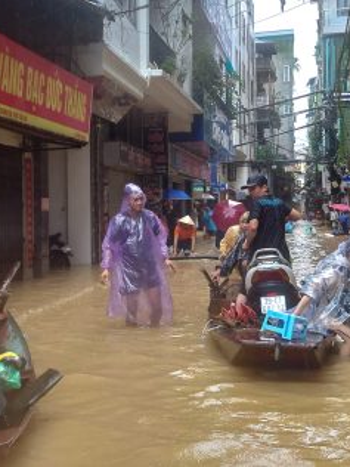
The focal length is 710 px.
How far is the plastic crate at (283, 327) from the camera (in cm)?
527.3
